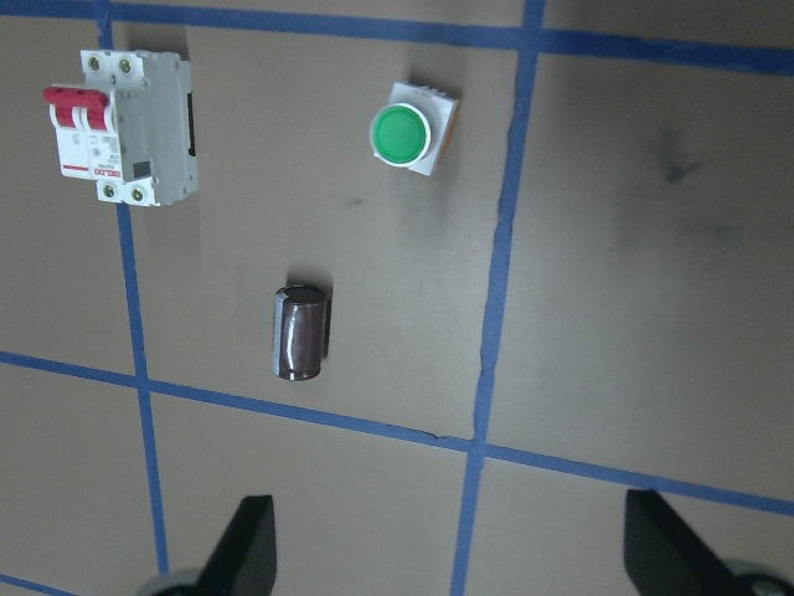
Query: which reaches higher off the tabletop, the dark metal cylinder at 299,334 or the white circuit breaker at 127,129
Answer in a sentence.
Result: It's the white circuit breaker.
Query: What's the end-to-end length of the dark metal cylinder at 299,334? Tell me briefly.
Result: Roughly 5.6 centimeters at its longest.
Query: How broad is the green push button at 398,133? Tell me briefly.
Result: Looks like 2.5 centimeters.
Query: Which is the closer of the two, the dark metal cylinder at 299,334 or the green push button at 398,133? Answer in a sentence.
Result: I'd say the green push button.
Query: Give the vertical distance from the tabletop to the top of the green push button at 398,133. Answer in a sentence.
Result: Its top is 6.1 centimeters up.
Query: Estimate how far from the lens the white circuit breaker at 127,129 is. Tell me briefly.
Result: 27.7 centimeters.
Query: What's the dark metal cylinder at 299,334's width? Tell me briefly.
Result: About 3.0 centimeters, judging by the image.
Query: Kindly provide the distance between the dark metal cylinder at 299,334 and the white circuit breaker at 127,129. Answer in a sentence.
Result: My estimate is 13.8 centimeters.
